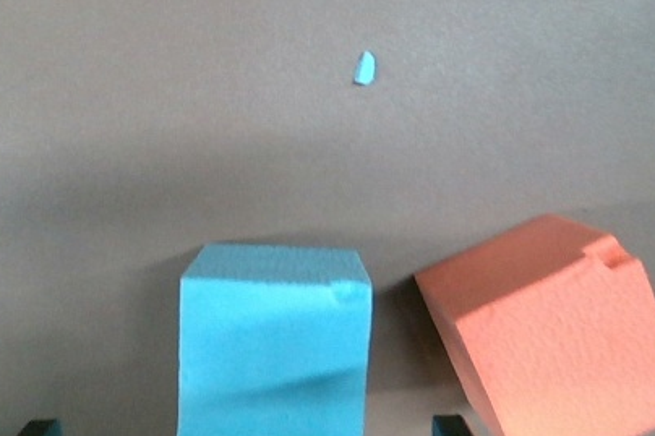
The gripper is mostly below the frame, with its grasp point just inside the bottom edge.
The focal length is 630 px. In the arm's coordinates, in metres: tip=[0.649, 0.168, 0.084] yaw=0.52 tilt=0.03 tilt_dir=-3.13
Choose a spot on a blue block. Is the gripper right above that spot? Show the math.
Blue block: at (273, 359)
Going straight down, the gripper lands at: (258, 373)
Gap right in the picture ≈ 0.005 m
Gap up in the picture ≈ 0.005 m
Picture right, in the arm's axes = (cos(yaw), sin(yaw)) = (cos(0.52), sin(0.52)) = (0.868, 0.497)
Picture up, in the arm's axes = (-sin(yaw), cos(yaw)) = (-0.497, 0.868)
Move = gap right · picture right + gap up · picture up = 0.005 · (0.868, 0.497) + 0.005 · (-0.497, 0.868) = (0.002, 0.007) m
Target = tip + move = (0.649, 0.168) + (0.002, 0.007) = (0.651, 0.175) m
Length of the move = √(0.002² + 0.007²) = 0.007 m
Lined up (within 0.02 m)? 0.007 < 0.02, so yes
